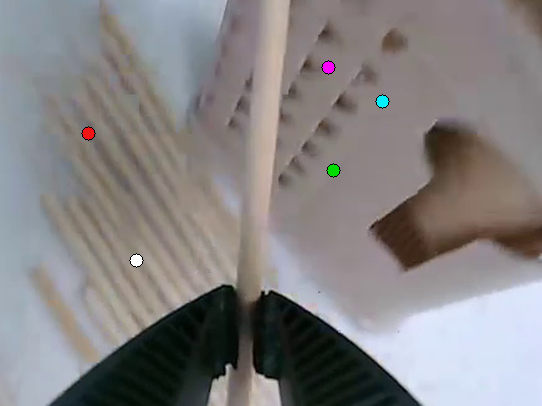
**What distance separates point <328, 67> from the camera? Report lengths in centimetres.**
It's 18.5 cm away.

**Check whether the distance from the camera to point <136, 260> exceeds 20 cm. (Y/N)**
Y.

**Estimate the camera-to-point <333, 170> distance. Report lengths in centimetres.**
Roughly 21.8 cm.

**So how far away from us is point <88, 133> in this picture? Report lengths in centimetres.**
Approximately 24.6 cm.

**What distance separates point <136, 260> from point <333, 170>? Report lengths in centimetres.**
Roughly 9.1 cm.

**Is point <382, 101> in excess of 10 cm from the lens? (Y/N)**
Y.

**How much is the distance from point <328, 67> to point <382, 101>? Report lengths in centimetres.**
approx 2.1 cm

